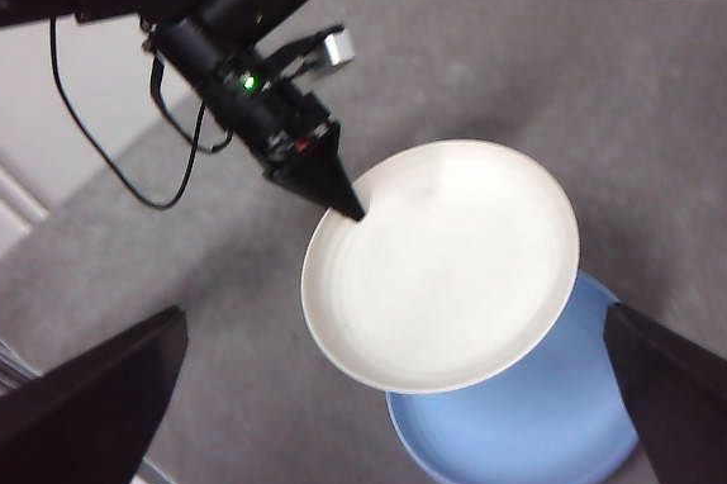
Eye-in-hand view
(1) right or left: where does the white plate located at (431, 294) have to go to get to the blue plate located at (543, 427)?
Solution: Right
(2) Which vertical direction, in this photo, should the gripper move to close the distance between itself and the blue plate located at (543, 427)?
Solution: Down
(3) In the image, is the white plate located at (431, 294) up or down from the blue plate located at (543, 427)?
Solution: Up
